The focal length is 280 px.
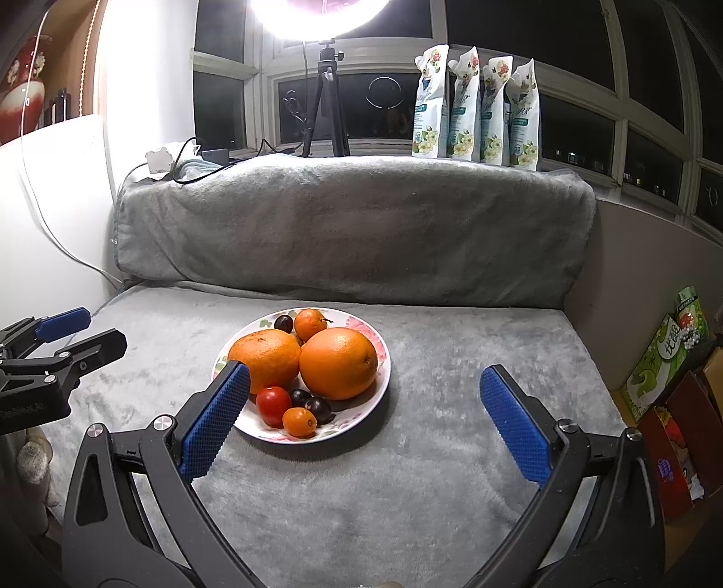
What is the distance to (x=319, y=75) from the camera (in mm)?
363

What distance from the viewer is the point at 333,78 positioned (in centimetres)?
36.2

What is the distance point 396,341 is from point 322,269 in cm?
13.9

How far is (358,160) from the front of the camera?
1.062ft

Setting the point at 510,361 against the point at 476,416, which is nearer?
the point at 476,416

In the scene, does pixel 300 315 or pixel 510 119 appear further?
pixel 510 119

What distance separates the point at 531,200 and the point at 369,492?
36.0 centimetres

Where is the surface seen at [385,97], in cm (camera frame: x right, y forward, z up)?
(10.9, 109.9, 88.9)

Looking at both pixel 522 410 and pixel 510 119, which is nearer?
pixel 522 410

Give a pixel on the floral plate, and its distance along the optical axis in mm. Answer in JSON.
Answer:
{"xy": [382, 376], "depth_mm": 244}

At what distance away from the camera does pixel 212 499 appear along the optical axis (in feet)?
0.488

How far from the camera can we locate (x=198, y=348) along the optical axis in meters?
0.311

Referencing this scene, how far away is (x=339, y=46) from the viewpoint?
0.767 metres

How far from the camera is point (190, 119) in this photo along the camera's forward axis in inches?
22.33

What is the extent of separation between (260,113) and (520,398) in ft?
4.031

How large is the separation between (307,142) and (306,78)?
2.454ft

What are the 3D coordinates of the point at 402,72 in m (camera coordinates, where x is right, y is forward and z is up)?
(0.151, 0.825, 0.809)

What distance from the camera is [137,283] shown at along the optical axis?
0.445 m
